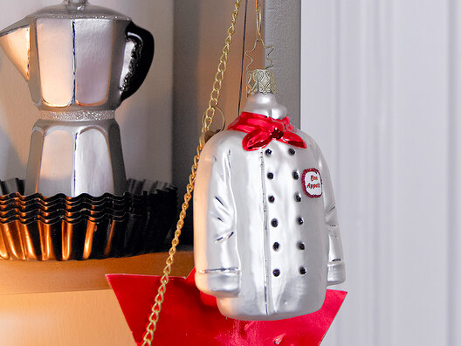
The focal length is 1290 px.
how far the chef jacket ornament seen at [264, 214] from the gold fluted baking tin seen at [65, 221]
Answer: Between the chef jacket ornament seen at [264, 214] and the gold fluted baking tin seen at [65, 221], the distance is 10.1 centimeters.
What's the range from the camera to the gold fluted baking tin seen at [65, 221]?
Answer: The gold fluted baking tin seen at [65, 221] is at a depth of 53.4 centimeters.
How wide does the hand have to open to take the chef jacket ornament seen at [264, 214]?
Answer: The chef jacket ornament seen at [264, 214] is approximately 5.2 centimeters in width.
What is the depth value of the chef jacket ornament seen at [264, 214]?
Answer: The camera is separated from the chef jacket ornament seen at [264, 214] by 47.0 centimeters.
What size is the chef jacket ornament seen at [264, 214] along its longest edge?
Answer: At full length, the chef jacket ornament seen at [264, 214] measures close to 9.1 centimeters.
